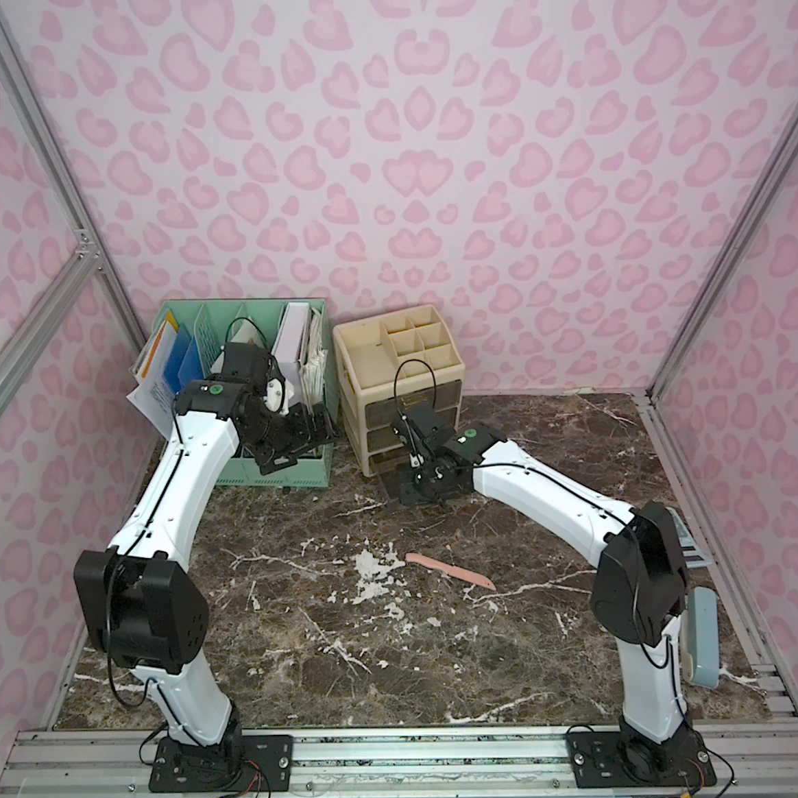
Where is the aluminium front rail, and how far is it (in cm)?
(38, 765), 75.6 cm
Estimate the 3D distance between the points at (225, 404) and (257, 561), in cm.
46.9
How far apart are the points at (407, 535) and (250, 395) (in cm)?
49.0
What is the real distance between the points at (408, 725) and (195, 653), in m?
0.426
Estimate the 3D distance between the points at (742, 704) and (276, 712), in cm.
72.7
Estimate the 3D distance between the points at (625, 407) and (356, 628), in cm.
80.8
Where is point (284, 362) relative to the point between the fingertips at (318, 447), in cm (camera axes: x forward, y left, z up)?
10.0, 7.6, 15.5
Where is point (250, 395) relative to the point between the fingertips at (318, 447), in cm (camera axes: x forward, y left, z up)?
-22.9, 5.2, 6.6
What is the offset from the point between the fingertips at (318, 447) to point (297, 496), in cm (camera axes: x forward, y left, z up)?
21.0, 7.1, -10.6
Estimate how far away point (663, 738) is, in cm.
62.4
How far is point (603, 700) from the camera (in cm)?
80.7
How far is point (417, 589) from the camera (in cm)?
92.6
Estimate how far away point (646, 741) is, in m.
0.644
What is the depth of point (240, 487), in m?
1.069
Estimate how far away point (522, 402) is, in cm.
122.1
